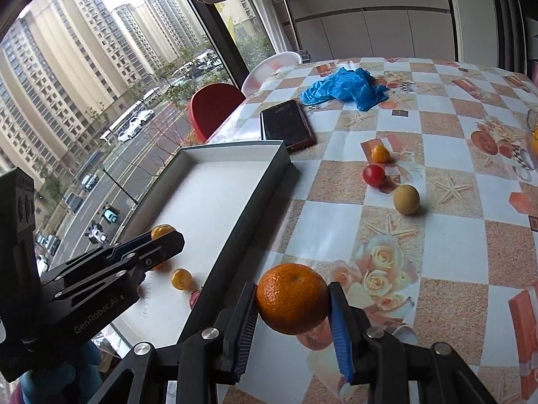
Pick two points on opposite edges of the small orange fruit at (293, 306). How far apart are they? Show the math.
True size ≈ 3.5 cm
Endpoints: (293, 263), (293, 334)
Apparent size = 334 - 263 = 71 px
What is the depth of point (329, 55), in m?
1.267
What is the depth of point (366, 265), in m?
0.188
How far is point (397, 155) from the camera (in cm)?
24.5
